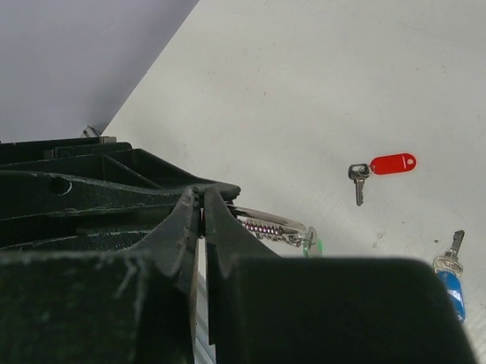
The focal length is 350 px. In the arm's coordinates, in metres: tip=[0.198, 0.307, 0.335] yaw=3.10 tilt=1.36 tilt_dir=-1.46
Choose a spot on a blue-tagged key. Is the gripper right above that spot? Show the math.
Blue-tagged key: at (448, 268)
Spot straight below the gripper: (361, 266)
Error right in the picture: about 0.081 m
Error up in the picture: about -0.008 m
Picture right, in the arm's axes = (cos(yaw), sin(yaw)) = (cos(3.10), sin(3.10)) = (-0.999, 0.042)
Picture up, in the arm's axes = (-sin(yaw), cos(yaw)) = (-0.042, -0.999)
Move = error right * picture right + error up * picture up = 0.081 * (-0.999, 0.042) + (-0.008) * (-0.042, -0.999) = (-0.081, 0.011) m
New position = tip + move = (0.198, 0.307) + (-0.081, 0.011) = (0.117, 0.318) m
Length of the move = sqrt((-0.081)^2 + 0.011^2) = 0.082 m
Lined up (within 0.02 m)? 0.082 >= 0.02, so no
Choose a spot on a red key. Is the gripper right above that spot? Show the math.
Red key: at (403, 162)
Spot straight below the gripper: (361, 266)
Error right in the picture: about 0.065 m
Error up in the picture: about 0.113 m
Picture right, in the arm's axes = (cos(yaw), sin(yaw)) = (cos(3.10), sin(3.10)) = (-0.999, 0.042)
Picture up, in the arm's axes = (-sin(yaw), cos(yaw)) = (-0.042, -0.999)
Move = error right * picture right + error up * picture up = 0.065 * (-0.999, 0.042) + 0.113 * (-0.042, -0.999) = (-0.070, -0.110) m
New position = tip + move = (0.198, 0.307) + (-0.070, -0.110) = (0.128, 0.197) m
Length of the move = sqrt((-0.070)^2 + (-0.110)^2) = 0.130 m
Lined up (within 0.02 m)? 0.130 >= 0.02, so no
